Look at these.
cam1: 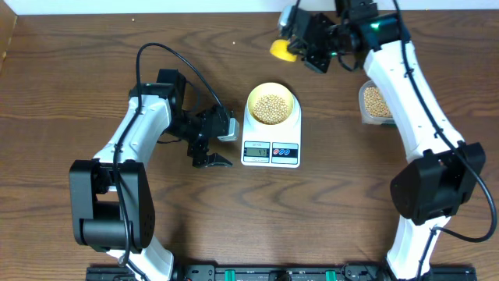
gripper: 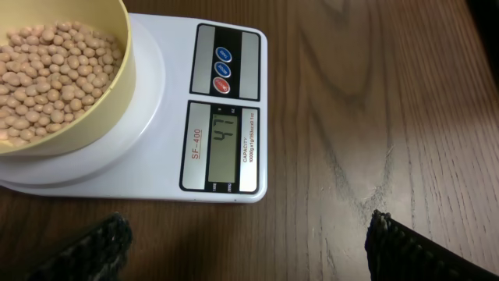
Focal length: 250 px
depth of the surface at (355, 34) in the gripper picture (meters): 0.258
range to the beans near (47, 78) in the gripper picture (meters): 0.159
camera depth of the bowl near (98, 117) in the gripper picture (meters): 0.133
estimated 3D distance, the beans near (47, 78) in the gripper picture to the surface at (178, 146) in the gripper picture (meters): 0.092
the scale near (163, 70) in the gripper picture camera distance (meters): 0.185
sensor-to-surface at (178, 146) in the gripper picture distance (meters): 0.180
